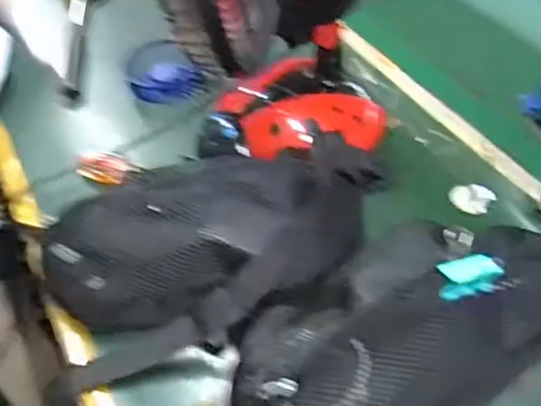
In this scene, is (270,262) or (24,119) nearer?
(270,262)

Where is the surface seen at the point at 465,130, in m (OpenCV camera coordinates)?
(0.194, -0.073, 0.659)

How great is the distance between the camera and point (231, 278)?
52.6 centimetres

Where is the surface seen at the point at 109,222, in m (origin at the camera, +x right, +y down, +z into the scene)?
(-0.135, 0.015, 0.561)

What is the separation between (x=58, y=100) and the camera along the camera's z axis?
2.476 feet

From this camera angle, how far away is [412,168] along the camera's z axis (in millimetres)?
650

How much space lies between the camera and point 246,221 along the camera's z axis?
0.551m

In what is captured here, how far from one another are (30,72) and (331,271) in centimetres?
44.9

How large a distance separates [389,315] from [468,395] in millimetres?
80

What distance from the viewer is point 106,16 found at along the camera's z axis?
0.865 meters

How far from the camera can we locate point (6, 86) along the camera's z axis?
758 millimetres

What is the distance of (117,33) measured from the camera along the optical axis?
2.783 ft

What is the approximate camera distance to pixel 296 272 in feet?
1.769

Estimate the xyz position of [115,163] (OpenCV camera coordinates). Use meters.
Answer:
(-0.153, -0.040, 0.655)

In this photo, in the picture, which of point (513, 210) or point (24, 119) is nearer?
point (513, 210)

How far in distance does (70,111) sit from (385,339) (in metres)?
0.471

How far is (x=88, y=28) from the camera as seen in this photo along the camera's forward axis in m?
0.844

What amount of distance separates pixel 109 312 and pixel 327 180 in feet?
0.675

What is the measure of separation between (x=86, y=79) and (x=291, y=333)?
45.2 centimetres

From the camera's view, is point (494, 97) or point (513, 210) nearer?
point (513, 210)

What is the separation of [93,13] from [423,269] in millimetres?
588
